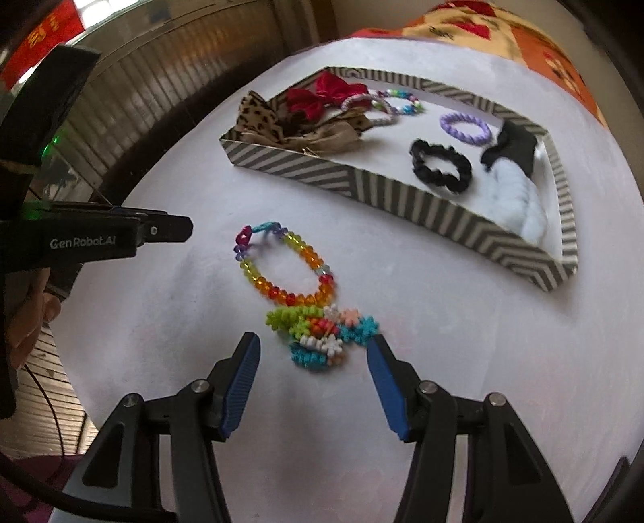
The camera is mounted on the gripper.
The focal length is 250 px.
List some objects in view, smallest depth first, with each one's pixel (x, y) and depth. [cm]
colorful flower bead bracelet: [320, 336]; 13.7 cm
striped cardboard tray: [446, 218]; 14.2 cm
colorful flower bead bracelet: [325, 294]; 15.6 cm
leopard print bow: [257, 122]; 18.6 cm
black scrunchie: [420, 149]; 19.0 cm
purple bead bracelet: [446, 121]; 21.8 cm
white pearl bracelet: [391, 118]; 22.6 cm
multicolored bead bracelet: [415, 107]; 23.3 cm
red bow: [331, 89]; 25.1 cm

